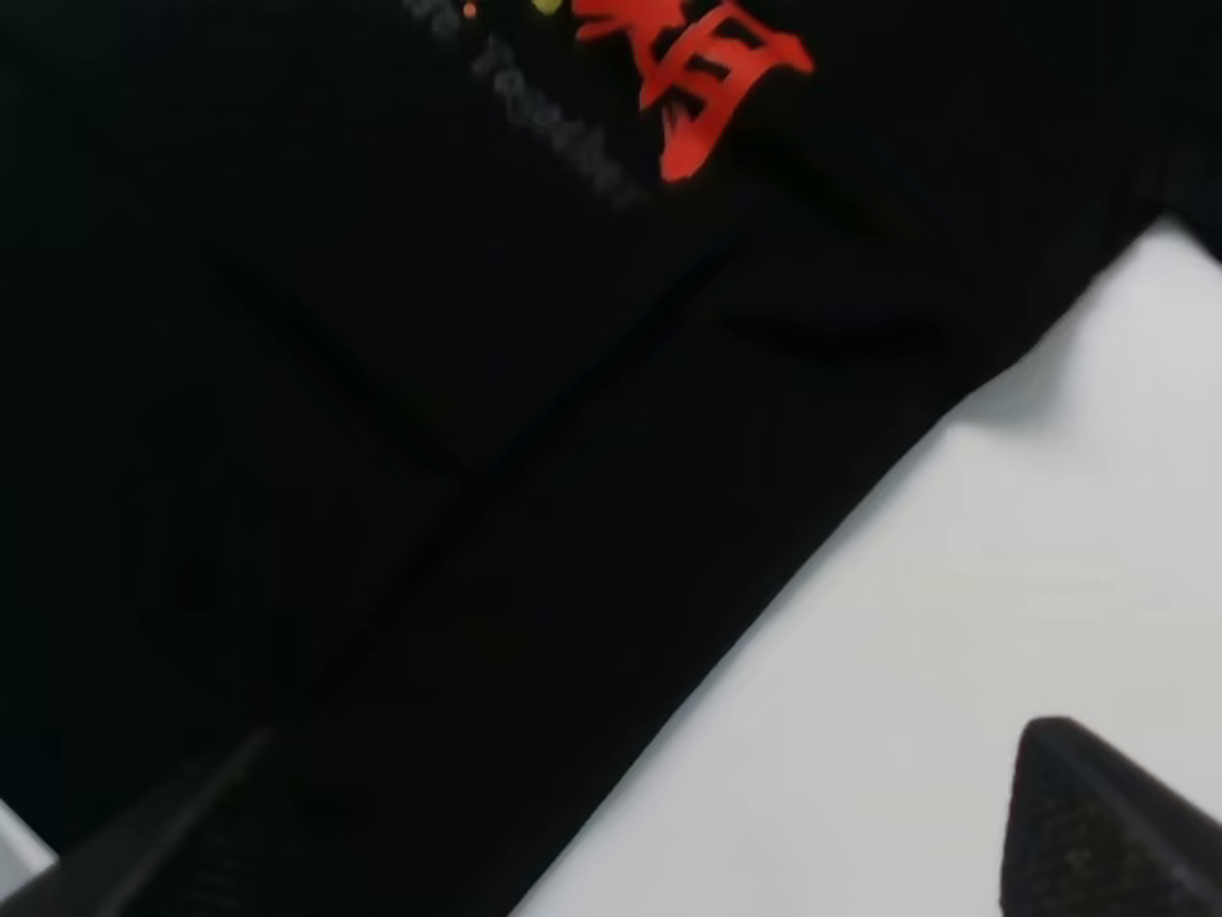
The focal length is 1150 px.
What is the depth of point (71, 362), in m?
0.332
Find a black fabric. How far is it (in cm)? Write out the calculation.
Pixel: (430, 425)
Opposite edges: (611, 41), (611, 786)
Apparent span = 786 - 41 = 745 px
True span ~ 21.5 cm
Depth = focal length * true span / apparent span = 1150 * 21.5 / 745 = 33.2 cm
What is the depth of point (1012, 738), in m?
0.327
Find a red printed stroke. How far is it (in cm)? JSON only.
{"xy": [684, 134], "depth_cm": 34.2}
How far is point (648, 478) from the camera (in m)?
0.329
